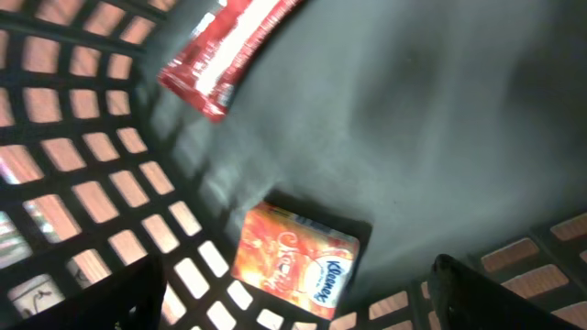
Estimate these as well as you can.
am I lined up on the red packet at 296,256 to within 40 millimeters
Reply YES or NO.
NO
Along the approach axis only, how far from the fingertips to the red packet at 296,256? Tell me briefly.
Something like 69 millimeters.
